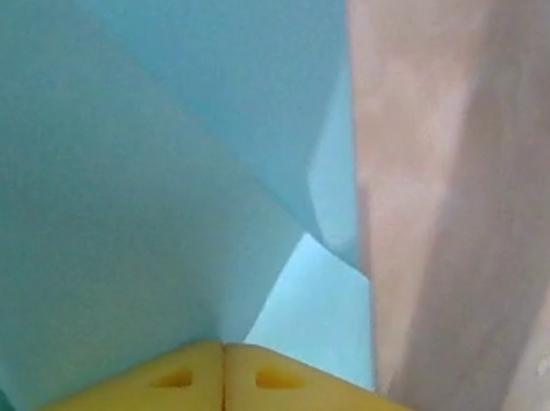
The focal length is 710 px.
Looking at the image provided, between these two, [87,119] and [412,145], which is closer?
[87,119]

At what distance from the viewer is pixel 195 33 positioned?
0.085 metres

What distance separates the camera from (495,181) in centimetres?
16.2

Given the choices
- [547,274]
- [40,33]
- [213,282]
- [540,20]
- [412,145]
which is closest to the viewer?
[40,33]

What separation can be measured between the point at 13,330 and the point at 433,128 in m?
0.088

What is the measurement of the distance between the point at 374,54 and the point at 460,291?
0.212ft

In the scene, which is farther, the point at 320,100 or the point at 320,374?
the point at 320,100

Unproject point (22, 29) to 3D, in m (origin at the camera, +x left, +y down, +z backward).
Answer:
(0.025, -0.017, -0.067)

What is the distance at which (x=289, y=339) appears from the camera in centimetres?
11.0

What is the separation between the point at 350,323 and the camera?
0.404 feet

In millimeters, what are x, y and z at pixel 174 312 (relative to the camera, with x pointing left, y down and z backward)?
(13, 13, -91)

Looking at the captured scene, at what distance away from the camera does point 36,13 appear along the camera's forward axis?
6.8cm

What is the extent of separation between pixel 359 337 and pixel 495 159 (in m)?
0.057

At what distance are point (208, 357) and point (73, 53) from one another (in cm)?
4.0

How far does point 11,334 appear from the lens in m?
0.074

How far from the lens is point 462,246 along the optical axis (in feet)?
0.508

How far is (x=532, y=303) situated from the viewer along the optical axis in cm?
19.5

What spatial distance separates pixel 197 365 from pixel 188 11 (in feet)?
0.138

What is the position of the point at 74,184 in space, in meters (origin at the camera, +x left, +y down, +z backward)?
(0.022, -0.002, -0.076)

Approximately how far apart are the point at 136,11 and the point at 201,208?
2.7cm

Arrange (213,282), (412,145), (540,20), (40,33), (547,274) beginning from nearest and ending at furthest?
(40,33) < (213,282) < (412,145) < (540,20) < (547,274)

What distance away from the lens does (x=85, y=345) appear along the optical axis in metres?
0.081
